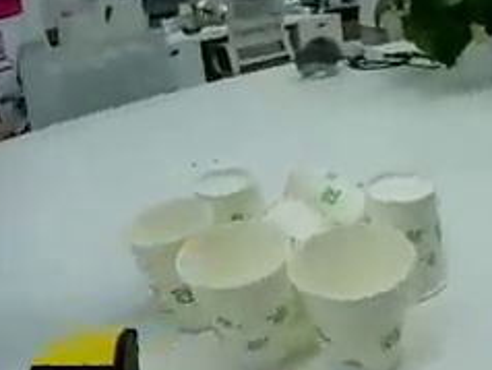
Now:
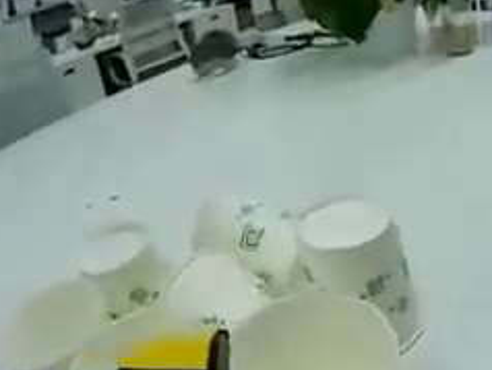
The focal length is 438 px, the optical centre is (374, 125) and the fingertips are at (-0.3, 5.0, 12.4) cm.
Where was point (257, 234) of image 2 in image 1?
[335, 194]
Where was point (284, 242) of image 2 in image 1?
[356, 202]
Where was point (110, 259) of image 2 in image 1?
[219, 190]
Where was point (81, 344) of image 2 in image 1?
[190, 236]
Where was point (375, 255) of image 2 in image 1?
[416, 212]
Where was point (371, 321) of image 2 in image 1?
[399, 243]
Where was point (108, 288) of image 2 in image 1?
[217, 207]
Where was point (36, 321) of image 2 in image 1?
[154, 221]
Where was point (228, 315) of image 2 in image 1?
[302, 237]
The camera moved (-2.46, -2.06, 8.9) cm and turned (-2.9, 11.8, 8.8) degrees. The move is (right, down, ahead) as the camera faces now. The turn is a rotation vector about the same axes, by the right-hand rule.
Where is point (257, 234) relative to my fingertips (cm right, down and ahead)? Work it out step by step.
In image 1: (335, 194)
Lens distortion: too large to triangulate
Depth by eye ≈ 27.3 cm
Right of the camera ≈ -7.7 cm
Down from the camera ≈ 7.2 cm
Offset = (right, down, depth) - fingertips = (-7.7, 7.2, 27.3) - (-0.3, 5.0, 12.4) = (-7.4, 2.2, 14.9) cm
Between the fingers? no
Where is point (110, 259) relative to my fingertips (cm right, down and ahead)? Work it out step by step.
In image 1: (219, 190)
Lens distortion: too large to triangulate
Depth by eye ≈ 21.4 cm
Right of the camera ≈ -15.5 cm
Down from the camera ≈ 7.9 cm
Offset = (right, down, depth) - fingertips = (-15.5, 7.9, 21.4) - (-0.3, 5.0, 12.4) = (-15.2, 2.9, 9.0) cm
Between the fingers? no
